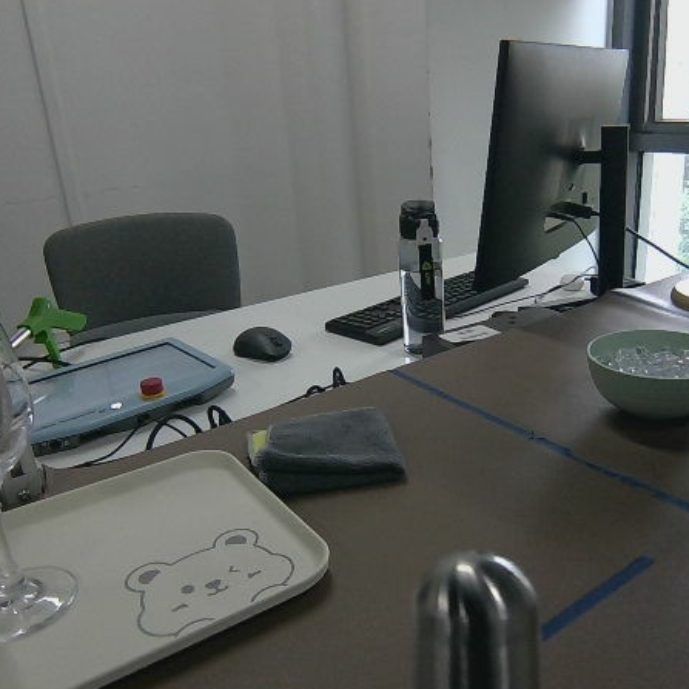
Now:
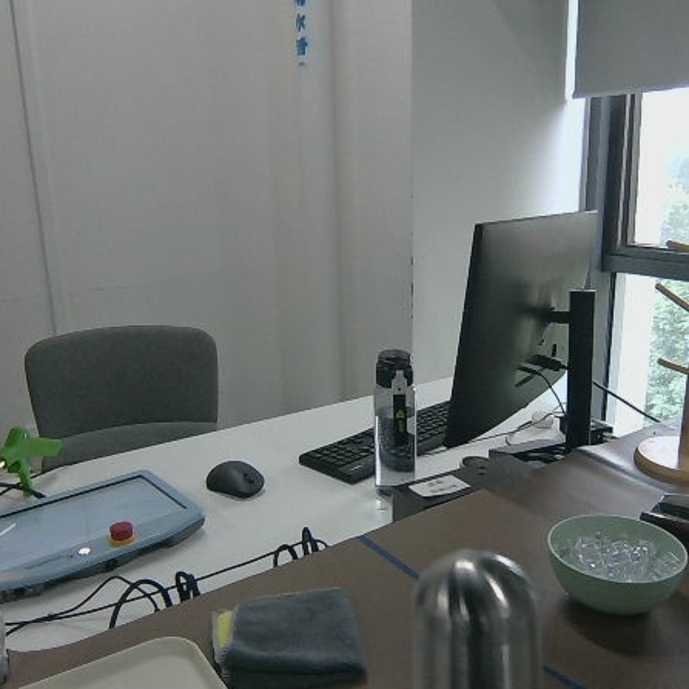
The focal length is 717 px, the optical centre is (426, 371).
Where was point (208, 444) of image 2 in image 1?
[233, 319]
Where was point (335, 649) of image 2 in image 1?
[372, 453]
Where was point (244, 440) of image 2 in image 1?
[268, 312]
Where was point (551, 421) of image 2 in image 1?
[580, 283]
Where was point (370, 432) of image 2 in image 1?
[396, 299]
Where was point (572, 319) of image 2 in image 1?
[605, 158]
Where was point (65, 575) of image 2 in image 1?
[99, 428]
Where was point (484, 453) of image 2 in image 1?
[514, 309]
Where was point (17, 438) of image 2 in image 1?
[41, 308]
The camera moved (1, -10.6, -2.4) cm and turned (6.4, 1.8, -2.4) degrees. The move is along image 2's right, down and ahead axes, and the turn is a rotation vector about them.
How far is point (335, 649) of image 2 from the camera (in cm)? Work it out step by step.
Match in image 1: (372, 453)
Lens distortion: small
Corrected for the turn = (372, 453) rotated by (-6.4, -1.8, 2.4) degrees = (343, 533)
Parallax in y = 533 - 649 = -116 px
Pixels from centre = 533 - 371 = 162 px
Depth = (focal length * move down - pixels from centre * move ahead) / parallax = (717 * (-10.6) - 162 * (-2.4)) / (-116) = (-7600.2 - (-388.8)) / (-116) = -7211.4 / (-116) = 62.2 cm
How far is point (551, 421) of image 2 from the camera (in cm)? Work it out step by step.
Match in image 1: (580, 283)
Lens distortion: small
Corrected for the turn = (580, 283) rotated by (-6.4, -1.8, 2.4) degrees = (557, 370)
Parallax in y = 370 - 421 = -51 px
Pixels from centre = 370 - 371 = -1 px
Depth = (focal length * move down - pixels from centre * move ahead) / parallax = (717 * (-10.6) - (-1) * (-2.4)) / (-51) = (-7600.2 - 2.4) / (-51) = -7602.6 / (-51) = 149.1 cm
